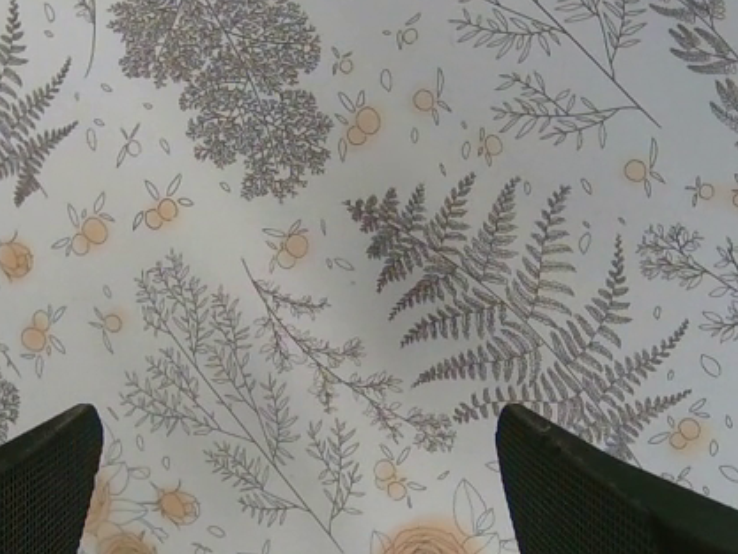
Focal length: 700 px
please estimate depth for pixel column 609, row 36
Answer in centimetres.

28.7 cm

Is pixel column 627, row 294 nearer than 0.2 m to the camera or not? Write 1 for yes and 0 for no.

0

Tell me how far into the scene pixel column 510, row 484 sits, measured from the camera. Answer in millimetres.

142 mm

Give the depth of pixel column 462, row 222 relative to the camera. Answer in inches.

11.6 in

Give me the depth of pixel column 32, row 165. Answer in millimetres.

312 mm

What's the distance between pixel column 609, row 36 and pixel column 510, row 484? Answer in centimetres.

20.8 cm

